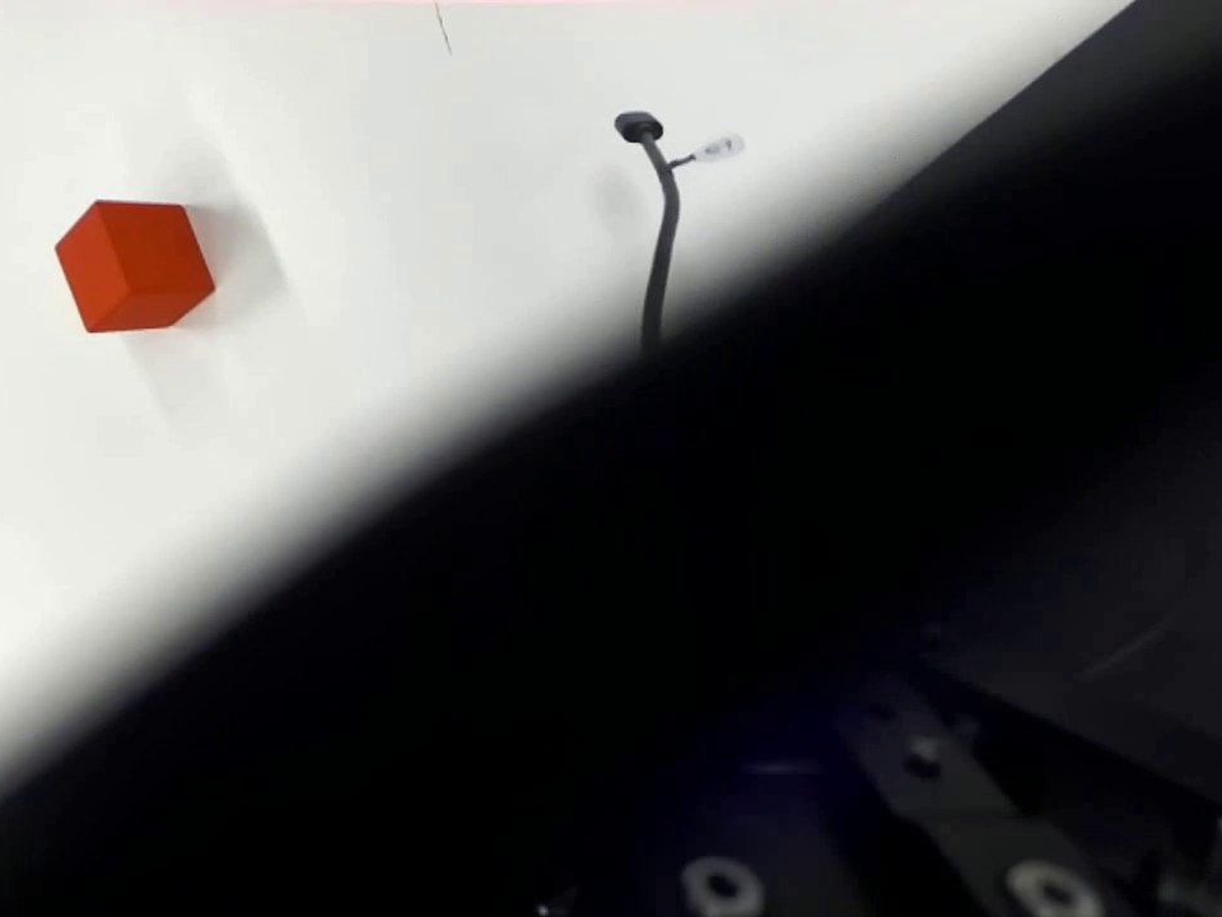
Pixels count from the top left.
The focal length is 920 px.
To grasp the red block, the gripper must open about 74 mm.
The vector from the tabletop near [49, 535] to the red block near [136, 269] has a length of 303 mm.
